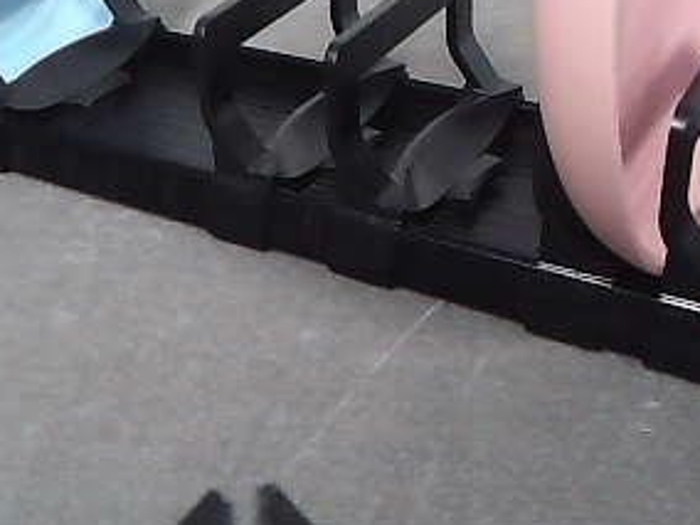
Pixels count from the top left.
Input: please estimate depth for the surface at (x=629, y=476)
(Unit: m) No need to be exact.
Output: 0.30 meters
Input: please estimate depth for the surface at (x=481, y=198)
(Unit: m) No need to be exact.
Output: 0.41 meters
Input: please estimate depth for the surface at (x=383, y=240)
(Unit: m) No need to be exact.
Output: 0.36 meters
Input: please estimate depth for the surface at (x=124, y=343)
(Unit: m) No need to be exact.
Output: 0.34 meters
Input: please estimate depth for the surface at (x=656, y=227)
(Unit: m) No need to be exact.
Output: 0.32 meters
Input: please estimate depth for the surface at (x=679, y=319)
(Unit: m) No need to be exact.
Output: 0.32 meters
